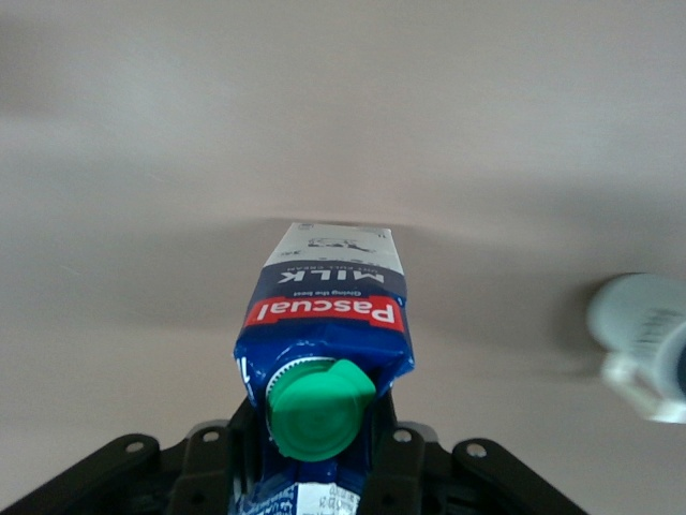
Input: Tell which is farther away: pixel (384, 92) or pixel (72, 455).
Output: Pixel (72, 455)
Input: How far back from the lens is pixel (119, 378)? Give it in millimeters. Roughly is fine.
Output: 411 mm
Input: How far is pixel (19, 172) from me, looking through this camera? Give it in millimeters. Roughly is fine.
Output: 358 mm
